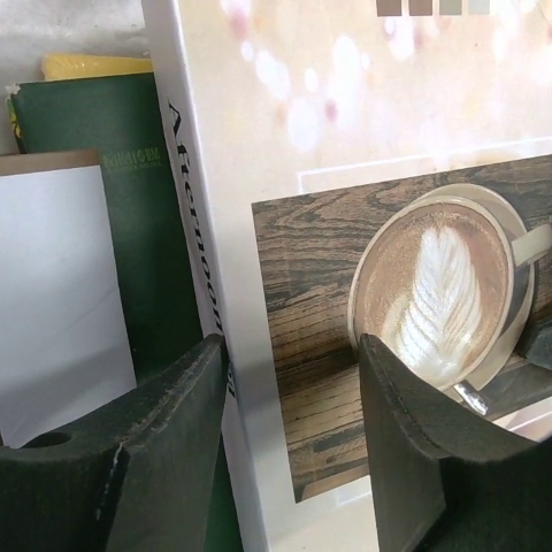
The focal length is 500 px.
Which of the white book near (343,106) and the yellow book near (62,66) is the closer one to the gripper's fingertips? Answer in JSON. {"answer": "white book"}
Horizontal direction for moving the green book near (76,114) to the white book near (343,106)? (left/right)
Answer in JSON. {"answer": "right"}
